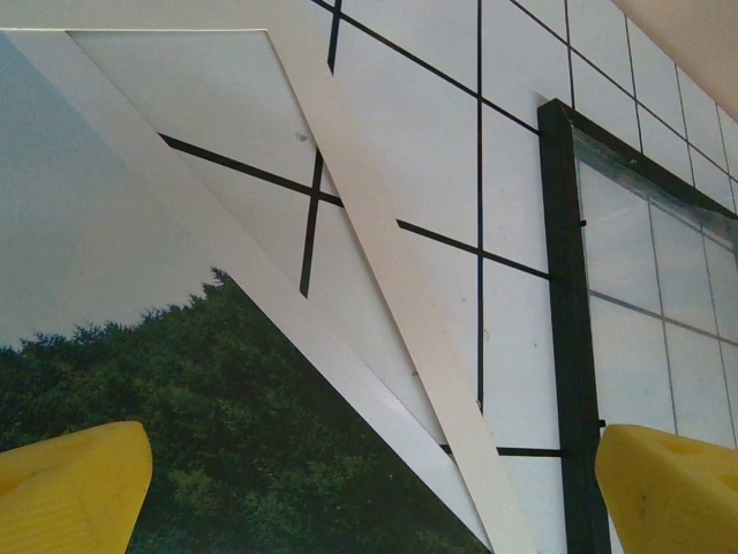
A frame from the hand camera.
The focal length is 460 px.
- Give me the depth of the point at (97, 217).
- 0.143 meters
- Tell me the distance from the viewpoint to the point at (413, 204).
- 0.223 meters
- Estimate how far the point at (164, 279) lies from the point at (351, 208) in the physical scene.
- 0.085 meters
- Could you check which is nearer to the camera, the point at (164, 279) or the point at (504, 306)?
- the point at (164, 279)
